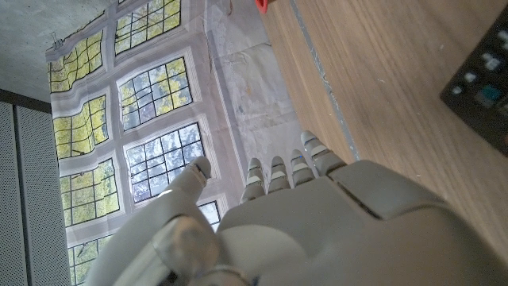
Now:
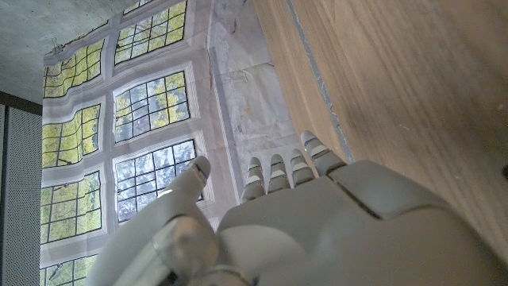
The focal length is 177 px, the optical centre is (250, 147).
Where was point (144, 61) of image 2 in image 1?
[144, 50]
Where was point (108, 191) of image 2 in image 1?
[122, 175]
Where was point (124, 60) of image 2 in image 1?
[124, 50]
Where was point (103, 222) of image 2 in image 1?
[121, 204]
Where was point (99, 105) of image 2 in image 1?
[104, 96]
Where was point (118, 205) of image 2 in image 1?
[133, 188]
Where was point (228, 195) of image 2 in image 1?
[233, 173]
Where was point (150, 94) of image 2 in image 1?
[153, 81]
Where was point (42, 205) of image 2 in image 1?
[62, 192]
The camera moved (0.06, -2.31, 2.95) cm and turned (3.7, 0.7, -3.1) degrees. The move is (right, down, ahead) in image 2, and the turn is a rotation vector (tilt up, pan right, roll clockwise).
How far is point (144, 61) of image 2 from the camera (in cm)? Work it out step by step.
In image 1: (144, 50)
Lens distortion: small, but non-square pixels can throw off triangulation
Depth by eye: about 63.3 cm
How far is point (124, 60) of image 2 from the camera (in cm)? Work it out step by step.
In image 1: (124, 50)
Lens distortion: small, but non-square pixels can throw off triangulation
Depth by eye: about 65.6 cm
